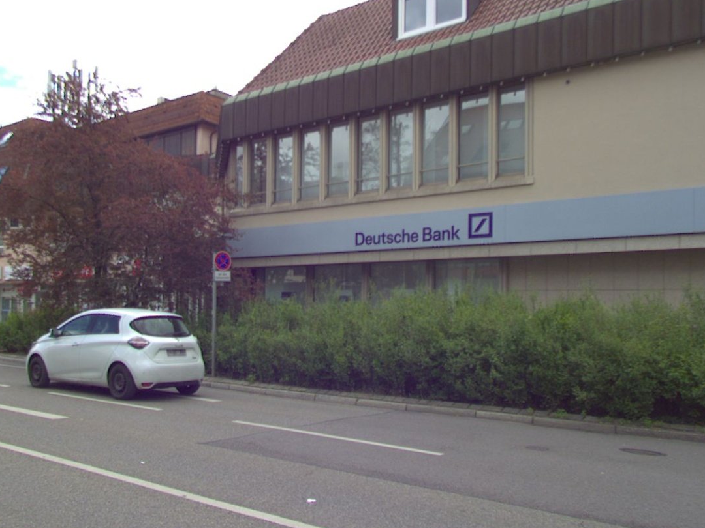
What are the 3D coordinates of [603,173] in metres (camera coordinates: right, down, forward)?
(5.44, -1.94, 15.45)

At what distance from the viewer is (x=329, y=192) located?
19.8 metres

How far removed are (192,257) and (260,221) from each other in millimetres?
5397

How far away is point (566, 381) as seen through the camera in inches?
377

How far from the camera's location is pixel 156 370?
1011 centimetres

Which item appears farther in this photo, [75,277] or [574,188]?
[75,277]

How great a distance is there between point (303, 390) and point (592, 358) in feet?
16.6

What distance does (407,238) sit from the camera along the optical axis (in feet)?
58.2

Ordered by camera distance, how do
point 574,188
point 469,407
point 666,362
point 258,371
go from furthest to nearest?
point 574,188 → point 258,371 → point 469,407 → point 666,362

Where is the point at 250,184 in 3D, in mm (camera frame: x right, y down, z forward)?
(-3363, -2541, 21195)

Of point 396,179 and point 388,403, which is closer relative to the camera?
point 388,403

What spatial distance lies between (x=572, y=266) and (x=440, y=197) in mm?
3548

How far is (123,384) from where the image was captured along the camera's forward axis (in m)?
10.3

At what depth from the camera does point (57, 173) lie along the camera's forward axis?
17903mm

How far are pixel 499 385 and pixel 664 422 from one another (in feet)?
7.48

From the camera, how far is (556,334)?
9.98m

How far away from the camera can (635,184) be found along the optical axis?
1508 centimetres

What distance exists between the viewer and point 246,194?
21.0m

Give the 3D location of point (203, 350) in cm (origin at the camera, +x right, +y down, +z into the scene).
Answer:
(-233, 132, 997)

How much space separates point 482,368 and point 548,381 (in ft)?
3.34

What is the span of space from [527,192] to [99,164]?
11.1 metres

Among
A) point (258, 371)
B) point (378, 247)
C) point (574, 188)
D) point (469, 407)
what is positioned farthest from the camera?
point (378, 247)

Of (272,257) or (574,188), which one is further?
(272,257)
